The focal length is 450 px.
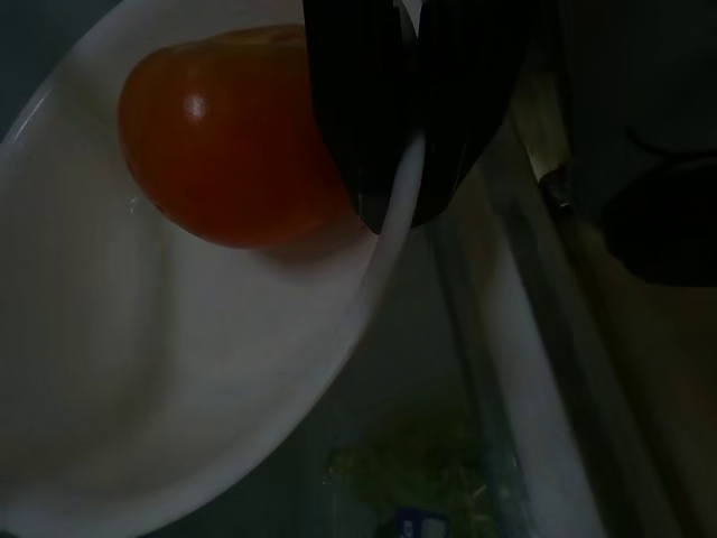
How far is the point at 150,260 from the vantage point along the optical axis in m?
0.164

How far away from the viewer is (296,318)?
0.419 feet

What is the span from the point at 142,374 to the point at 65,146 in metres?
0.089

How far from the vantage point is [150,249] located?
0.540 ft

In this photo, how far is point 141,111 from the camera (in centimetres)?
9.6

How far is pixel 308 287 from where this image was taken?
127 millimetres

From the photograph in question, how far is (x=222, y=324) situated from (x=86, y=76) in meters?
0.101

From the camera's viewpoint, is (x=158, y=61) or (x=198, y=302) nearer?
(x=158, y=61)

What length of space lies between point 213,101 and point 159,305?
0.303 feet

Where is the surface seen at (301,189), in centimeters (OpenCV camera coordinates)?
(-1.3, -2.0, 10.1)

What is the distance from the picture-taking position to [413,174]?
0.072 metres

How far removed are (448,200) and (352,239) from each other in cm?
4.3

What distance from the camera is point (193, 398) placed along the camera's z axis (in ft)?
0.444

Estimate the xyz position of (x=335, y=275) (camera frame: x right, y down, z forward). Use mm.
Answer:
(-6, -1, 121)

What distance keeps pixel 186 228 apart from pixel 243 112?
0.034 meters

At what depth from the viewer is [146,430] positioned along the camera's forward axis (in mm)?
130

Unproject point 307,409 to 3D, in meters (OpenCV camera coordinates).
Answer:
(-0.008, 0.022, 0.074)

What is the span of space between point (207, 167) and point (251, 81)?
0.78 inches

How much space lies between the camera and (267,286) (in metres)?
0.137

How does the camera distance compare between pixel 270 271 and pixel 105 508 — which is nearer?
pixel 105 508
